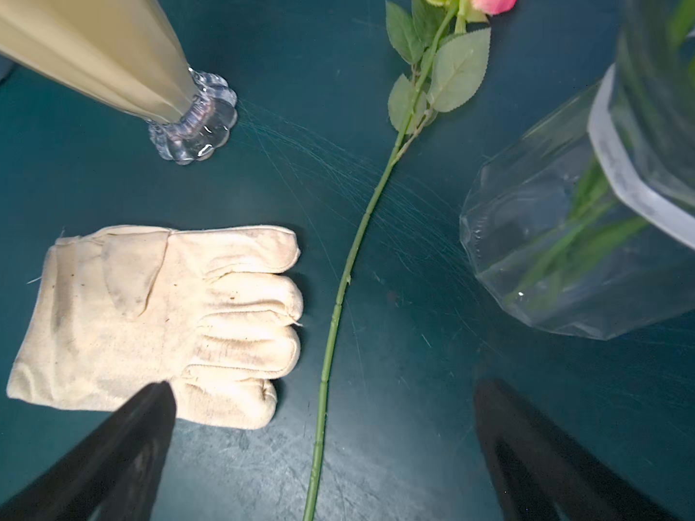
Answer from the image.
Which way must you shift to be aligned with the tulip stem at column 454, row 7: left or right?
Looks like right.

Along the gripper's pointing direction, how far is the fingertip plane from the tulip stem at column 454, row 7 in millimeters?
I'd say 248 mm.

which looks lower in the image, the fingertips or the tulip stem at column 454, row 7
The fingertips are lower in the image.

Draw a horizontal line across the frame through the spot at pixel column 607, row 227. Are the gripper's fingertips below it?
Yes.

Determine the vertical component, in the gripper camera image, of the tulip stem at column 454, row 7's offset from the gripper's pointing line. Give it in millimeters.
Just 114 mm up.

